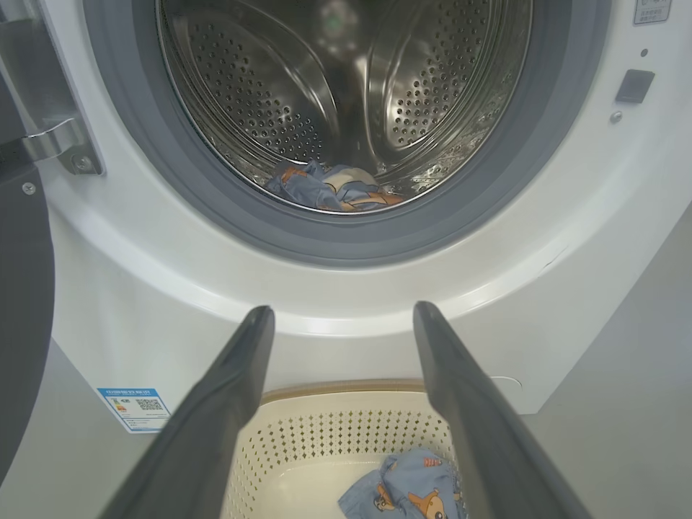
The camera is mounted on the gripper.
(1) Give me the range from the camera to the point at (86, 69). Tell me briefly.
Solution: I'd estimate 20.8 cm.
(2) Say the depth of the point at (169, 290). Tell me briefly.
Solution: Around 30.9 cm.
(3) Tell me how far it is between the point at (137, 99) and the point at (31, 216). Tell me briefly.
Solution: It's about 9.5 cm.
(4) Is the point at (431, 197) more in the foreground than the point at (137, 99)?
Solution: No.
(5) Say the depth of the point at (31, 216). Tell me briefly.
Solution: About 20.7 cm from the camera.
